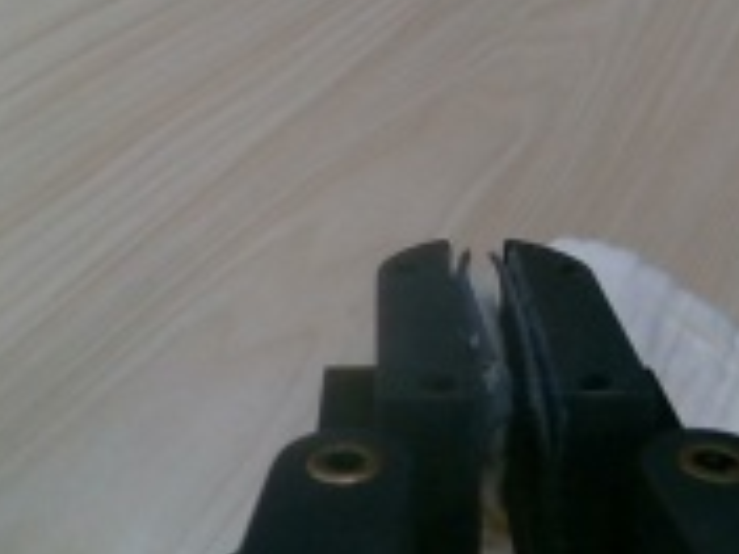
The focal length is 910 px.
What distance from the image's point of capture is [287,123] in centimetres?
29.2

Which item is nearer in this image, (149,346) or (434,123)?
(149,346)

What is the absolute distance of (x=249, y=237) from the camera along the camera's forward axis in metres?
0.26

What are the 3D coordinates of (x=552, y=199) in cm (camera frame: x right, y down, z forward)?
(5.9, -2.5, 29.5)

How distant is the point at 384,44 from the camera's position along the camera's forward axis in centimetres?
32.5

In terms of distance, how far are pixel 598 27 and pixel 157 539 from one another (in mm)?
258

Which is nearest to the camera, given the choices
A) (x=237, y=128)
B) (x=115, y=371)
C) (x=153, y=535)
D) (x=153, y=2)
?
(x=153, y=535)

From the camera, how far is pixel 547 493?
78 millimetres

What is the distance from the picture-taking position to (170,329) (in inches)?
9.42

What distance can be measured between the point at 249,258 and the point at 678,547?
0.20 metres

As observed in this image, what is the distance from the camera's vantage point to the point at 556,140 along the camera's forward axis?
0.31 meters

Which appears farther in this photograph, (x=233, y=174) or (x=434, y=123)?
(x=434, y=123)

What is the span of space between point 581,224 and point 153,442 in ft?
0.49

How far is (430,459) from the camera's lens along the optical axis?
74 mm

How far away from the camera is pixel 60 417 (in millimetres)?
219

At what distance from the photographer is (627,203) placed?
30.1 cm

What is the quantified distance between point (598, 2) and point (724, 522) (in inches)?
13.32

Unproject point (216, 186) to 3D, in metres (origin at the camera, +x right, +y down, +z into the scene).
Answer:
(-0.045, -0.027, 0.271)

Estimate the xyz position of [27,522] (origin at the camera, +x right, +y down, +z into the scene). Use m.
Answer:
(-0.076, 0.054, 0.203)

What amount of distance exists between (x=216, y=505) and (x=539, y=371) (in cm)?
14.9

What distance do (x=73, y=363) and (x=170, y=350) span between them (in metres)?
0.02

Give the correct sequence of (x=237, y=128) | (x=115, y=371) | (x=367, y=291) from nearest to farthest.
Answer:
(x=115, y=371)
(x=367, y=291)
(x=237, y=128)

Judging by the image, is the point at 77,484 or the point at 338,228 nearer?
the point at 77,484
